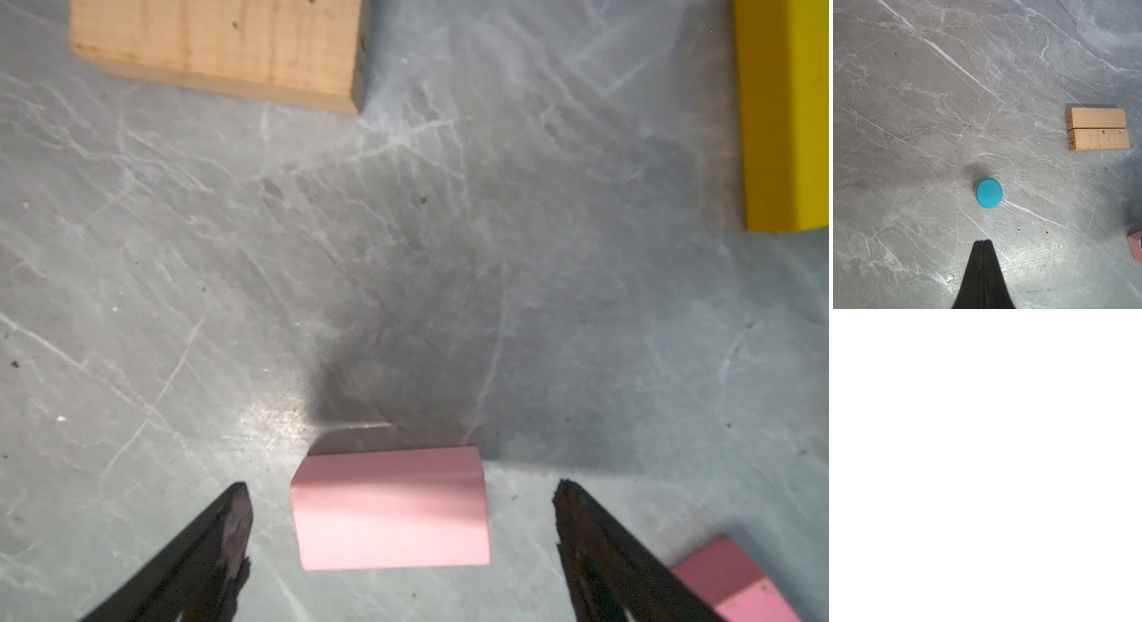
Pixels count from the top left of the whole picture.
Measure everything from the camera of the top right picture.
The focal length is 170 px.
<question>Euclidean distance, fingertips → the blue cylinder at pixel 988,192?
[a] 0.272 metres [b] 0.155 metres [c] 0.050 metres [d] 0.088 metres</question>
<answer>d</answer>
